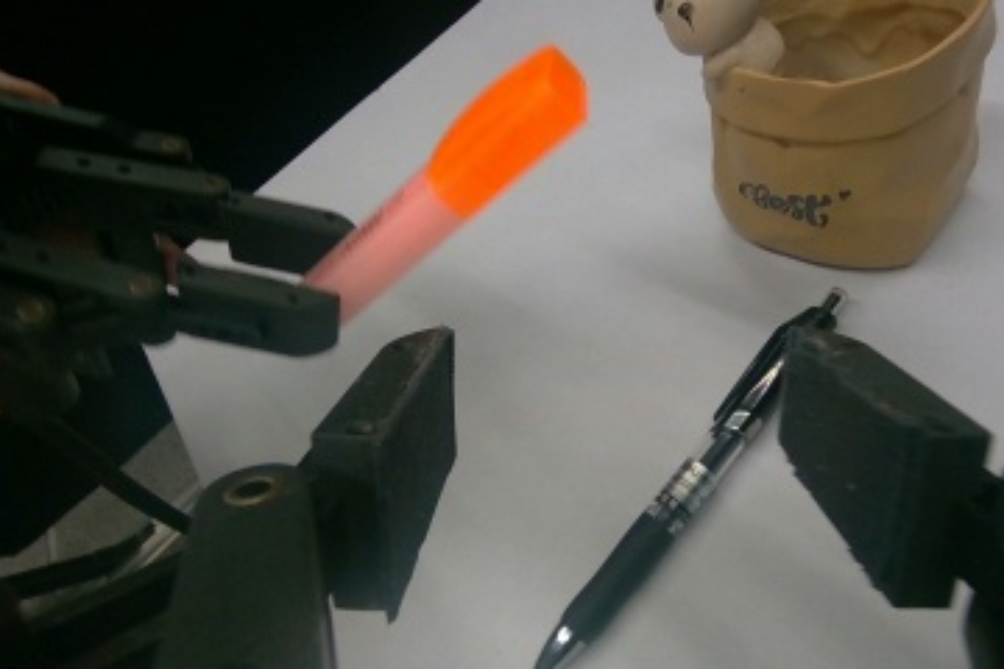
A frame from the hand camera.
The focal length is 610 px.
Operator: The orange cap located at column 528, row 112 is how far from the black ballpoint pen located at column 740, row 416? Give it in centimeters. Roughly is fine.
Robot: 11 centimetres
